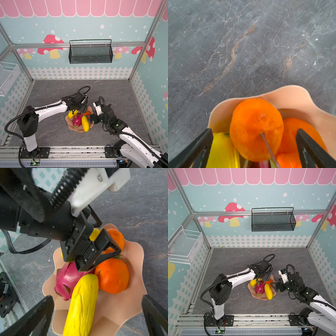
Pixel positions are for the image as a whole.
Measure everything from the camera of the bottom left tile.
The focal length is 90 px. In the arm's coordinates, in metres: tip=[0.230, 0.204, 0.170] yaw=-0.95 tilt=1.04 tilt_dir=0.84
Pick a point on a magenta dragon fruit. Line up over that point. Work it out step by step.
Magenta dragon fruit: pixel (67, 278)
Spot straight below the gripper: (118, 304)
Error right in the picture ≈ -0.090 m
Error up in the picture ≈ 0.044 m
Picture right, in the arm's axes = (cos(yaw), sin(yaw)) = (cos(-0.95), sin(-0.95)) = (0.582, -0.813)
Picture up, in the arm's axes = (-sin(yaw), cos(yaw)) = (0.813, 0.582)
Move = error right × picture right + error up × picture up = -0.090 × (0.582, -0.813) + 0.044 × (0.813, 0.582) = (-0.017, 0.099) m
Target = tip + move = (0.230, 0.204) + (-0.017, 0.099) = (0.213, 0.303) m
Length of the move = √((-0.017)² + 0.099²) = 0.100 m
Lined up already (within 0.02 m)? 0.100 ≥ 0.02, so no
